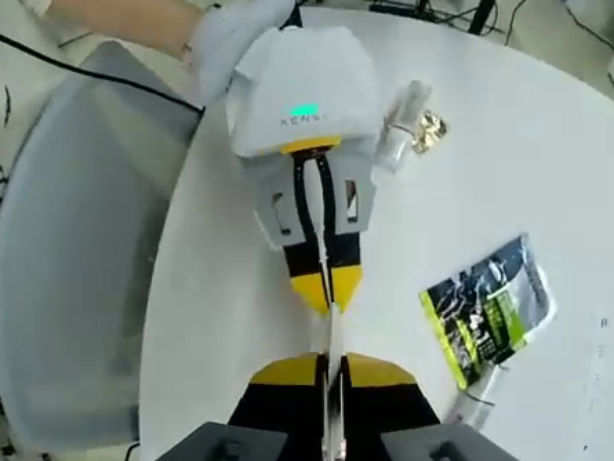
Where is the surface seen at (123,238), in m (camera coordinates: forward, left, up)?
(0.302, 0.222, -0.010)

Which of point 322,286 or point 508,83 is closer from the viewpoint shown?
point 322,286

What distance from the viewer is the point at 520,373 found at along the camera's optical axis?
236mm

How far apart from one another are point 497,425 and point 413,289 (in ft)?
0.66

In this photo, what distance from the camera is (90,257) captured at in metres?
0.26

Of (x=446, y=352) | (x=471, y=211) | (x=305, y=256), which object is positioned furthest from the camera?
(x=471, y=211)

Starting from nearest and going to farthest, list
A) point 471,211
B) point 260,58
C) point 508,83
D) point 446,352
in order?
1. point 260,58
2. point 446,352
3. point 471,211
4. point 508,83

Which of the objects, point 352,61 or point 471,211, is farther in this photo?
point 471,211

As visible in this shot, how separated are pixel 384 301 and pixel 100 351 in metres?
0.33

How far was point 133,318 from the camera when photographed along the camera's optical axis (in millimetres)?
317

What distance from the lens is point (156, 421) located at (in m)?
0.25

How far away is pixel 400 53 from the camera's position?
14.34 inches

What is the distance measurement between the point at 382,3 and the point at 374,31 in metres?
1.41

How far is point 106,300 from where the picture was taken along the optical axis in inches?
11.07

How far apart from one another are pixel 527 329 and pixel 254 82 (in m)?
0.35

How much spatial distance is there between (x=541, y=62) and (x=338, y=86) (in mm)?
570

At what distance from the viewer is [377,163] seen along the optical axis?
0.32m

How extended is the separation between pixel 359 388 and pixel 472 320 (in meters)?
0.24

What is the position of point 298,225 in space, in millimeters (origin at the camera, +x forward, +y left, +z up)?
(185, 5, 3)

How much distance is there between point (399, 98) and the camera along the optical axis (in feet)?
1.11

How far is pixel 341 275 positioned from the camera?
0.20 m

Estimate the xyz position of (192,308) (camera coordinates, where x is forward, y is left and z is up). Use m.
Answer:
(0.286, 0.122, -0.082)

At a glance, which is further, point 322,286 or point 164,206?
point 164,206
